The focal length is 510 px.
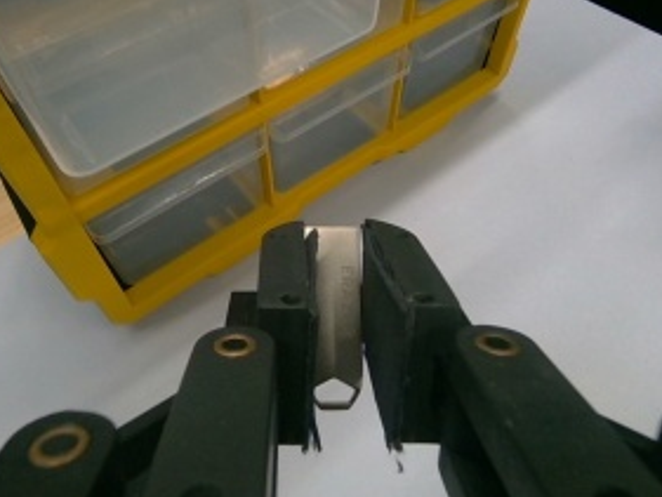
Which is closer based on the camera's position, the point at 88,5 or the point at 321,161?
the point at 88,5

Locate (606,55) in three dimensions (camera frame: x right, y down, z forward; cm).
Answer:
(26.5, -18.7, 51.6)

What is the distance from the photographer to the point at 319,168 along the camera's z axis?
1.258ft

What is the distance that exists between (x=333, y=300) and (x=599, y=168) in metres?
0.406

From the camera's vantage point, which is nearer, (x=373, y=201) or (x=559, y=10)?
(x=373, y=201)

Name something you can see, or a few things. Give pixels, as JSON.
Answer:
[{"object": "pulled-out clear drawer", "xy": [170, 50]}]

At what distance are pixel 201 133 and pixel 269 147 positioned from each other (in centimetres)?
5.9

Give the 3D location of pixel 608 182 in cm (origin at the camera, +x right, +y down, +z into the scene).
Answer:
(21.8, -5.3, 42.5)

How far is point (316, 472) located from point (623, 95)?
0.424 m

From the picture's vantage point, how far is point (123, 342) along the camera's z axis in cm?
33.3

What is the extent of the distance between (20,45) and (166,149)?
97mm

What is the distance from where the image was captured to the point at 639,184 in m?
0.425

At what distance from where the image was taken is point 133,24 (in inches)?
7.83

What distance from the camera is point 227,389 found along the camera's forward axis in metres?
0.062

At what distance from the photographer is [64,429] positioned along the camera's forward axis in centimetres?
5.7

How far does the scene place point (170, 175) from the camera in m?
0.273

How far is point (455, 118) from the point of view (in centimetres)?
46.1

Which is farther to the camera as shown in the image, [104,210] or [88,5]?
[104,210]
